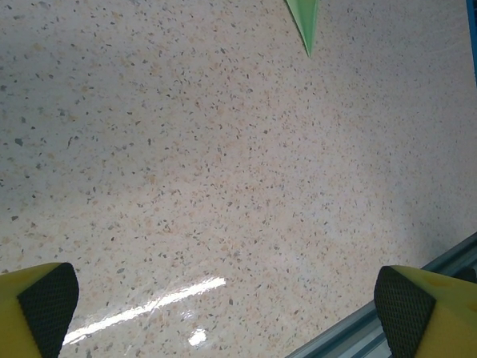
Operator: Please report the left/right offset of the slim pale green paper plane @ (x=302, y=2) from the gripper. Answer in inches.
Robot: right 2.8 inches
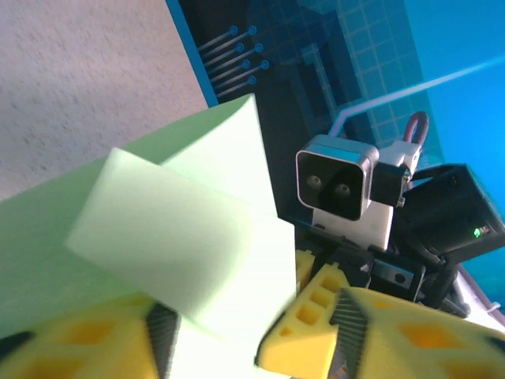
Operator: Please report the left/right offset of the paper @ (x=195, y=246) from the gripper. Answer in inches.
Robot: left 0.7 inches
